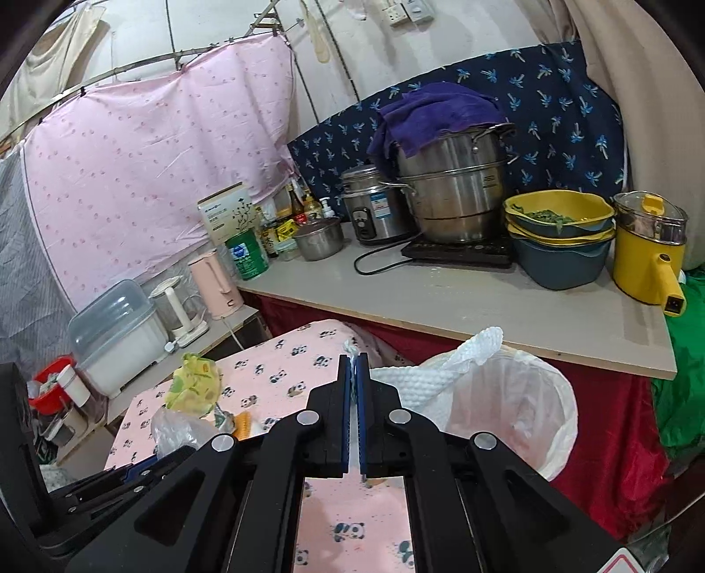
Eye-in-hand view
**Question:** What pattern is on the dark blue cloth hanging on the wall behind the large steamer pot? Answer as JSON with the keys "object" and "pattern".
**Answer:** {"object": "dark blue cloth", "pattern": "small light blue and white plant-like motifs"}

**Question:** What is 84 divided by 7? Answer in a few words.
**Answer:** Twelve

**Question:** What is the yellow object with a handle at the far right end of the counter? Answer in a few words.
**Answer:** A yellow pot with a lid

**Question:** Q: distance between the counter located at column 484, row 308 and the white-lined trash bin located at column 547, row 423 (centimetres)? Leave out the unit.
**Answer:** 22.7

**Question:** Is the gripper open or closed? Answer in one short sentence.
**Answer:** The gripper is nearly closed, with only a narrow gap between its two fingers.

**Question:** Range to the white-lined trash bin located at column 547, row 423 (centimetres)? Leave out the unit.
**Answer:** 28.1

